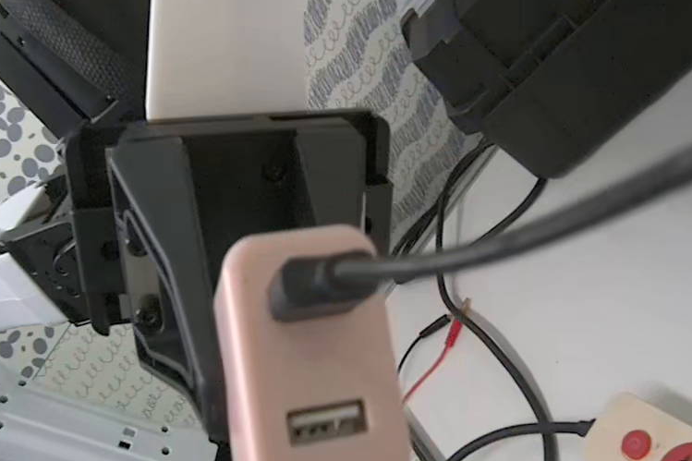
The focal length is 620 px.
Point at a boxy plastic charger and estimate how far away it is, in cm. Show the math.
Position in the image: (314, 402)
Endpoints: (226, 379), (391, 357)
Apparent span = √((391 − 226)² + (379 − 357)²) = 166 px
Actual span ≈ 2.6 cm
Depth = focal length × actual span / apparent span = 620 × 2.6 / 166 = 9.7 cm
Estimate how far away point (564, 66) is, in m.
0.486
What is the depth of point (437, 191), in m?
0.781
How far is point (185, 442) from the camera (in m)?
0.483
